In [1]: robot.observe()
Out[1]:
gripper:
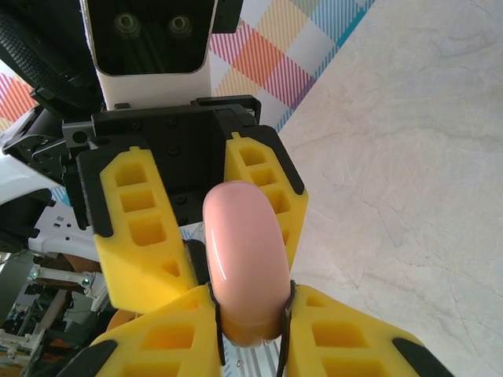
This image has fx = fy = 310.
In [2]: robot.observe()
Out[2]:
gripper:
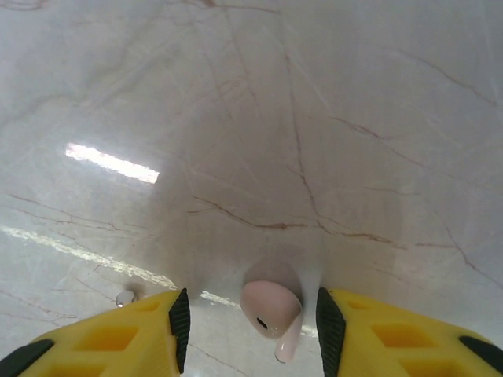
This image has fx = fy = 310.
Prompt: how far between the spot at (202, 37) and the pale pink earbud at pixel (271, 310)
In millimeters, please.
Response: Best guess: 71mm.

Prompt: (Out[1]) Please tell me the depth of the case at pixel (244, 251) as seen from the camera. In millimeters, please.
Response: Somewhere near 75mm.

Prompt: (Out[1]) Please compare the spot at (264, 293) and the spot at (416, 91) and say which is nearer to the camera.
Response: The spot at (264, 293) is closer.

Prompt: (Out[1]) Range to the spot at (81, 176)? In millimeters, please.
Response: It's about 111mm away.

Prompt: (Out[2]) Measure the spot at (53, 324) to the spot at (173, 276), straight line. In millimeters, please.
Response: Looks like 54mm.

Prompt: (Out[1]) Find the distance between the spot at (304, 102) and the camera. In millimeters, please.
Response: It's about 673mm away.

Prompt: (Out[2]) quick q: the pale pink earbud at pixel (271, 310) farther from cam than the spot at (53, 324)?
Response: No

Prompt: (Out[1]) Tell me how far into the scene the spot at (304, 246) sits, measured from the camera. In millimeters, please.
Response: It's about 475mm away.

